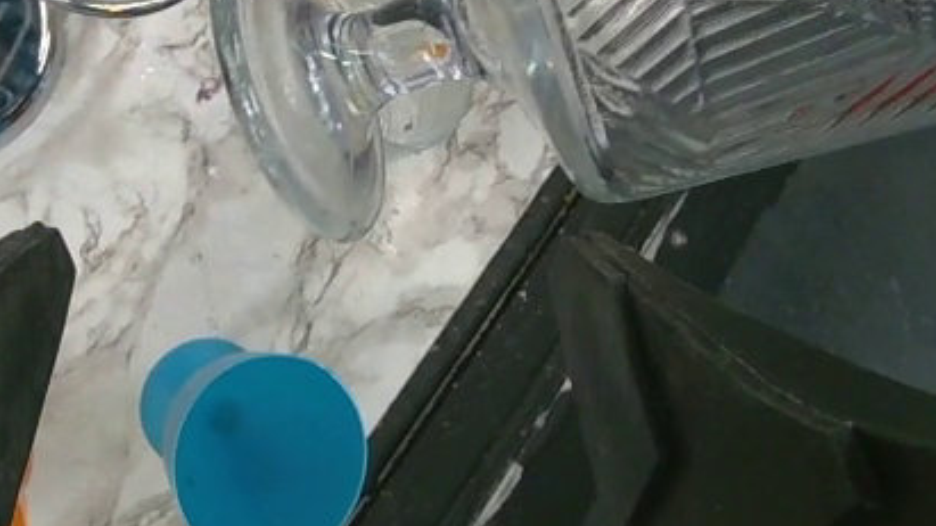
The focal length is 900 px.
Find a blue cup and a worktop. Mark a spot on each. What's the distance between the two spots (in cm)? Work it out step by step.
Blue cup: at (263, 454), depth ≈ 38.8 cm
Worktop: at (140, 181), depth ≈ 52.5 cm
Gap in the image plane ≈ 14.2 cm
Depth gap = 52.5 - 38.8 = 13.7 cm
Distance = sqrt(gap in the image plane^2 + depth gap^2) = sqrt(14.2^2 + 13.7^2) = 19.7 cm
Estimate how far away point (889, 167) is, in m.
0.687
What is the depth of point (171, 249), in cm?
52.5
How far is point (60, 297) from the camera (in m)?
0.146
